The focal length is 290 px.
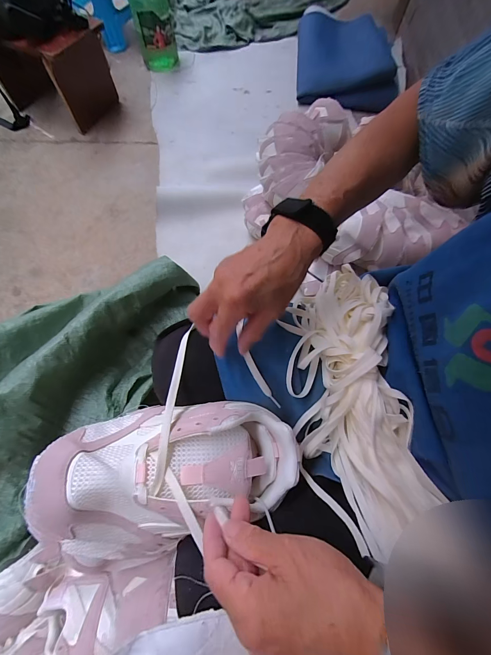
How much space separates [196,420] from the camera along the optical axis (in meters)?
0.287

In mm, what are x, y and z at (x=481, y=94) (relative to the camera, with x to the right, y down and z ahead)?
(181, -179, 225)

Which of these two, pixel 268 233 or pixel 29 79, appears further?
pixel 29 79

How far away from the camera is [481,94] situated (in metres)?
0.224

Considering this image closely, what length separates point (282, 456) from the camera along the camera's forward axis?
0.307m

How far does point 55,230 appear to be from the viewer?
3.200 feet

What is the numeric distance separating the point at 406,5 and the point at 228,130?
1177mm

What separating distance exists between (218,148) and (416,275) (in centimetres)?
112.1

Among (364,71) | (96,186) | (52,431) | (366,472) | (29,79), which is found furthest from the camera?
(364,71)

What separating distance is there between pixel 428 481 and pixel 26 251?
1.187 m

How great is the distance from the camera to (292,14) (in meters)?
1.621

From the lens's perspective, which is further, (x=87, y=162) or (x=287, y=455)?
(x=87, y=162)

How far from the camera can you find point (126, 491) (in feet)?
0.844

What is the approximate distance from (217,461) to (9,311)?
0.906m

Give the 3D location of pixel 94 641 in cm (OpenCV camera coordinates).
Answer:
(-20.9, 43.6, 40.7)

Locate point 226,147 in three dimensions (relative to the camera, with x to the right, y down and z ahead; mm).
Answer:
(-76, -720, 1173)

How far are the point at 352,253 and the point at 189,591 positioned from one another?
24.13 inches

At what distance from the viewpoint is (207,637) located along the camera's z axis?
0.218 metres

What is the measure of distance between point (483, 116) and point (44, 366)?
2.209 feet

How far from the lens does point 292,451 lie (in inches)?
12.03

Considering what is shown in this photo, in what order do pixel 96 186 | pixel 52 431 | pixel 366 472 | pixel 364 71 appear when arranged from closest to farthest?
pixel 366 472, pixel 52 431, pixel 96 186, pixel 364 71

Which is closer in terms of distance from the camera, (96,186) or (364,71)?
(96,186)

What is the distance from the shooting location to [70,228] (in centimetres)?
98.0
